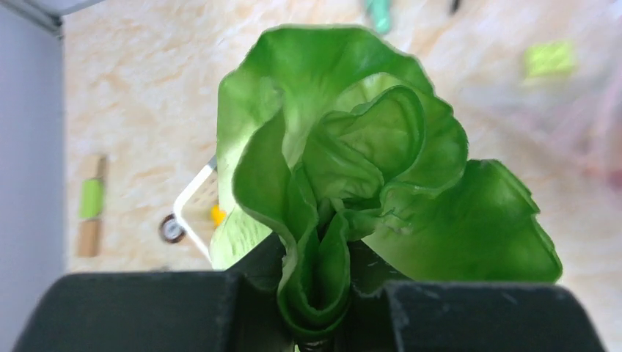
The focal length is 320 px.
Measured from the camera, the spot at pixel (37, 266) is 47.5 cm away.
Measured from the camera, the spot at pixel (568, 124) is 34.3 cm away.
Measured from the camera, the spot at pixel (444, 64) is 38.6 cm away.
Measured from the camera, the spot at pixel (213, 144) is 43.9 cm away.
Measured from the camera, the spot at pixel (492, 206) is 11.7 cm away.
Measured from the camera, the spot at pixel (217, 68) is 46.1 cm away.
